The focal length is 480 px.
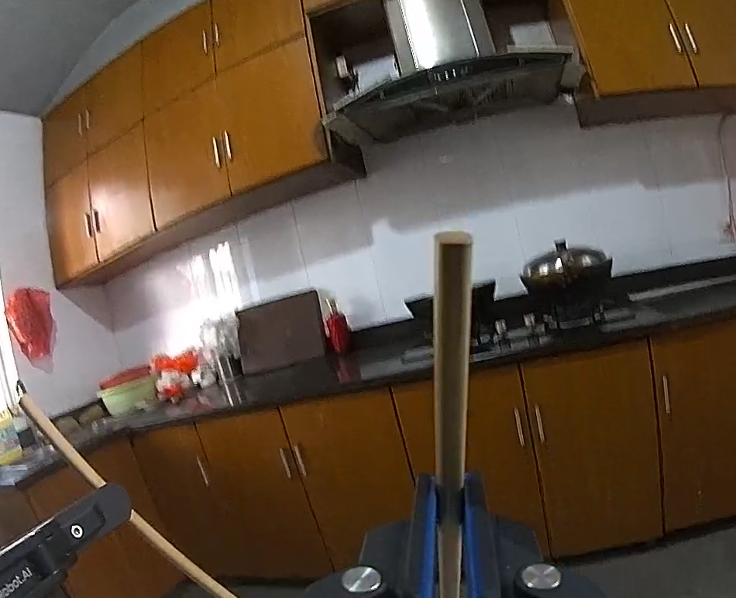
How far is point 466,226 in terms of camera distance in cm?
182.7

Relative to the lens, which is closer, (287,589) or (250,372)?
(287,589)

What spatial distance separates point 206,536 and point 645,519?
5.281ft

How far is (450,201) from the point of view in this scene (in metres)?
1.840

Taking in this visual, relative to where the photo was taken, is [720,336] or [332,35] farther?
[332,35]

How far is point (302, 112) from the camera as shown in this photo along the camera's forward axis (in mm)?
1600

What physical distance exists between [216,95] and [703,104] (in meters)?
1.859

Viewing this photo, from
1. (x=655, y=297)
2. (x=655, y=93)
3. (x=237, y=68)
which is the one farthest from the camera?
(x=237, y=68)

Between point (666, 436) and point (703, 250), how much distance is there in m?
0.864

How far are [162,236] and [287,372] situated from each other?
814mm

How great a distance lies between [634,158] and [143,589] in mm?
2571

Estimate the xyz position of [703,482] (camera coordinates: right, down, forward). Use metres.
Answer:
(1.008, 0.536, 1.097)

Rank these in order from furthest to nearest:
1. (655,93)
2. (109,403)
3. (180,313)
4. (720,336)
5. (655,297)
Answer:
(180,313) → (109,403) → (655,297) → (655,93) → (720,336)

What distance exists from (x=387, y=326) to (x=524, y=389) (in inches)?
30.57

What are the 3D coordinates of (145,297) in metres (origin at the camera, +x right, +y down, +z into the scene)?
(-1.193, -0.042, 2.350)

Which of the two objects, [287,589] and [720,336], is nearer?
[720,336]

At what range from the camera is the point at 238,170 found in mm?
1692

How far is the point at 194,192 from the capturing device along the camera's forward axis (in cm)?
176.0

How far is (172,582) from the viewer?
1624 mm

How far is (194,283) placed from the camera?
7.340ft

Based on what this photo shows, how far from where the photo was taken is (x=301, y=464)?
57.87 inches

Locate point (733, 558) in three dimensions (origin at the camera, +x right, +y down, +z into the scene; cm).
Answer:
(107.3, 75.2, 94.5)

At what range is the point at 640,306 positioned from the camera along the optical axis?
4.528ft
